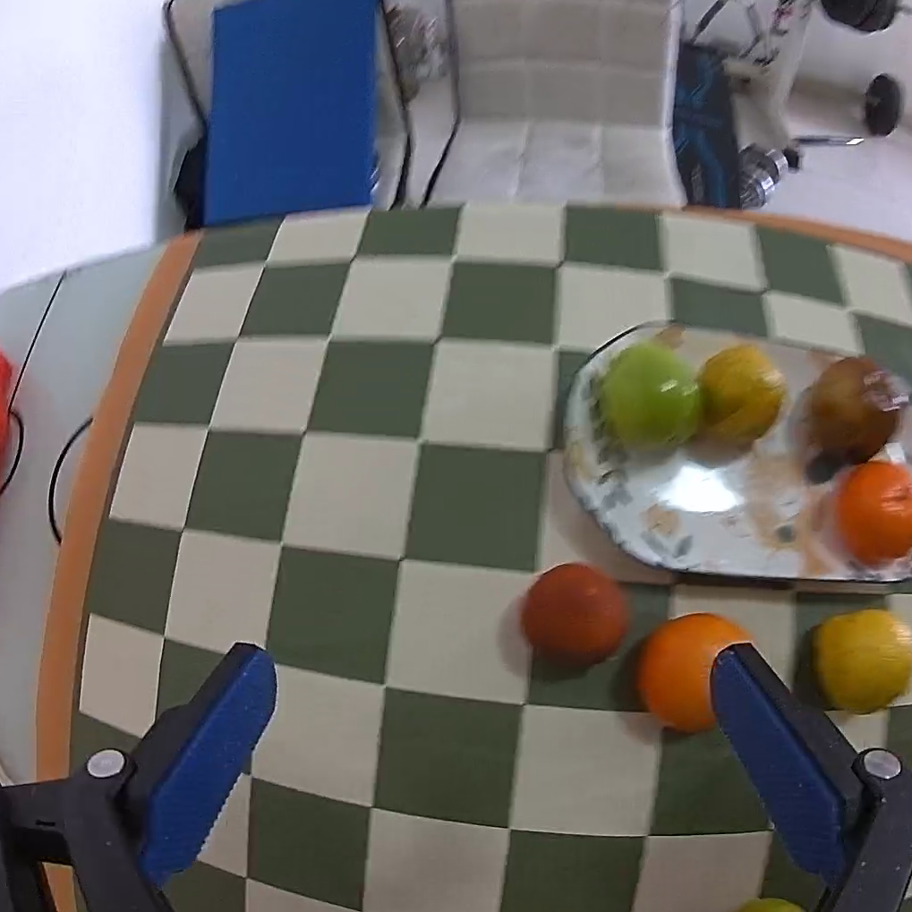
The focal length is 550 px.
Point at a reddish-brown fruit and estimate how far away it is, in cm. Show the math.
Pixel: (573, 614)
Edge pixels: (526, 597), (626, 630)
Size in pixels = √((626 - 526)² + (630 - 597)²) = 105 px
Actual size ≈ 5.2 cm
Depth = focal length × actual size / size in pixels = 550 × 5.2 / 105 = 27.2 cm
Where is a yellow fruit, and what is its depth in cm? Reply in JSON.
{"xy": [866, 654], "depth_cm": 23.0}
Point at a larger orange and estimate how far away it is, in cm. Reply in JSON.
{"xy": [677, 658], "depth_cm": 24.6}
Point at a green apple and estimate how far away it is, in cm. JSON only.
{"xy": [647, 387], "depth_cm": 27.6}
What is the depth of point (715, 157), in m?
1.160
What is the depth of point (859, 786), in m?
0.059
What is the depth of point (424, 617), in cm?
30.3
